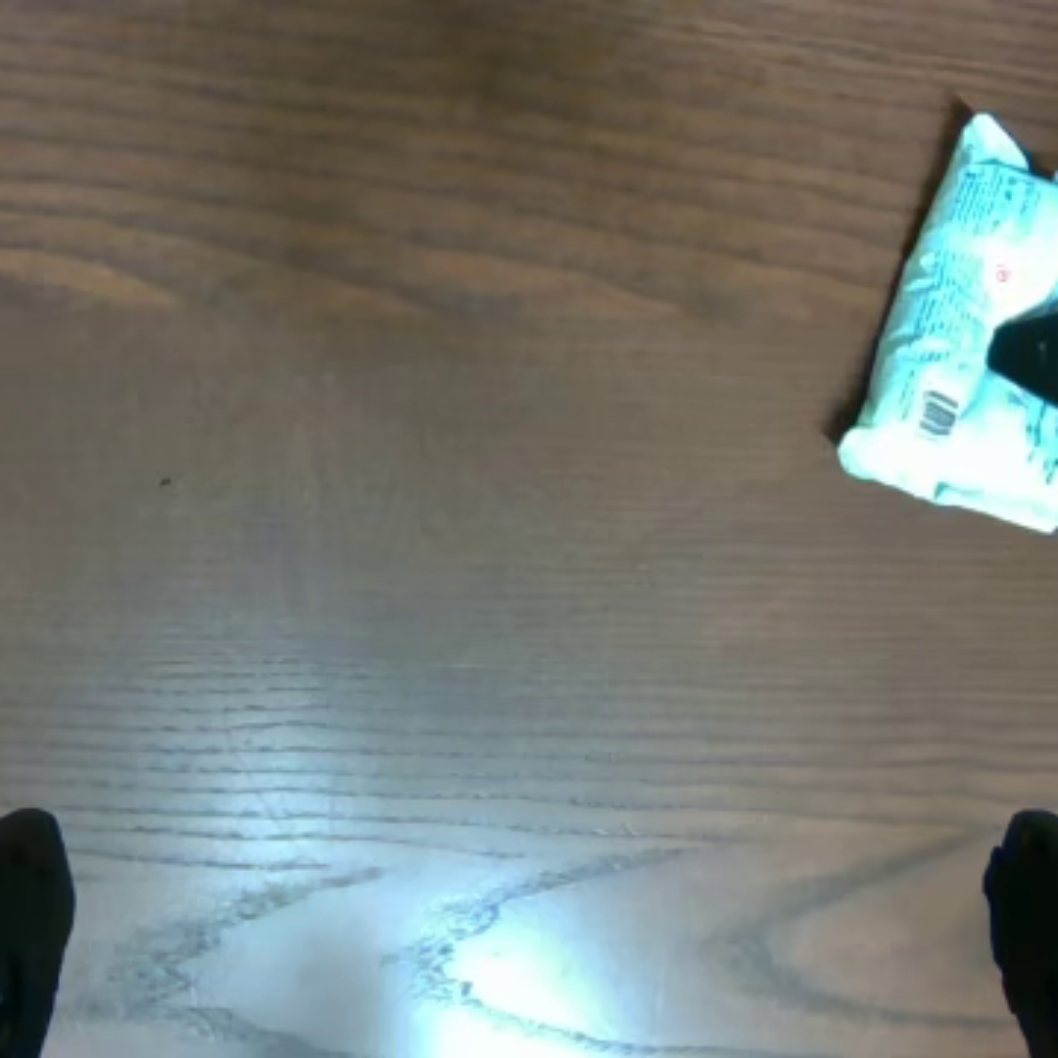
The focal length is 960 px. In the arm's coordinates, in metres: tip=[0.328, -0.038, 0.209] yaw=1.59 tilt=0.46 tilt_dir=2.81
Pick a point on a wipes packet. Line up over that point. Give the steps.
Wipes packet: pixel (1027, 251)
Where the gripper would land: (403, 615)
Offset right in the image ≈ 0.202 m
Offset up in the image ≈ 0.123 m
Image right, in the arm's axes = (cos(yaw), sin(yaw)) = (cos(1.59), sin(1.59)) = (-0.019, 1.000)
Image up, in the arm's axes = (-sin(yaw), cos(yaw)) = (-1.000, -0.019)
Move = offset right × image right + offset up × image up = 0.202 × (-0.019, 1.000) + 0.123 × (-1.000, -0.019) = (-0.127, 0.200) m
Goal = tip + move = (0.328, -0.038) + (-0.127, 0.200) = (0.201, 0.162) m
Distance to move = √((-0.127)² + 0.200²) = 0.237 m
Lined up to begin with (within 0.02 m)? 0.237 ≥ 0.02, so no
